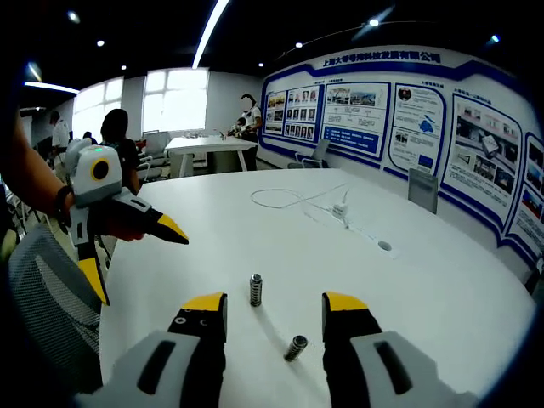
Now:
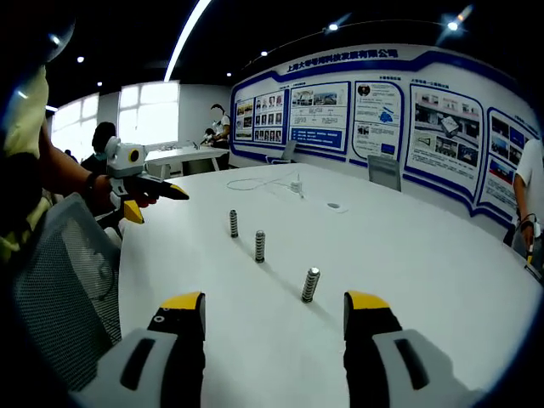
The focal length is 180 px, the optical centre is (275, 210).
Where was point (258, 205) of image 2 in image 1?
[293, 239]
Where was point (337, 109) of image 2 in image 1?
[375, 111]
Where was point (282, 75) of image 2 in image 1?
[317, 69]
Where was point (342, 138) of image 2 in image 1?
[378, 143]
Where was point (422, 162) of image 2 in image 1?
[459, 181]
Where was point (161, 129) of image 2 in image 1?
[187, 115]
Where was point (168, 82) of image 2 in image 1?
[197, 69]
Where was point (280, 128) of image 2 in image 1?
[313, 125]
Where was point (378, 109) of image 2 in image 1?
[419, 116]
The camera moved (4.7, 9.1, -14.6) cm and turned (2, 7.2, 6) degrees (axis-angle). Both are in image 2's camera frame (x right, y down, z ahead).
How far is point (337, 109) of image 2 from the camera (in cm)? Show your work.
In image 1: (375, 111)
Lens distortion: too large to triangulate
Depth by eye ~ 212.4 cm
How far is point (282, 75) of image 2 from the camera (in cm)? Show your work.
In image 1: (317, 69)
Lens distortion: too large to triangulate
Depth by eye ~ 270.6 cm
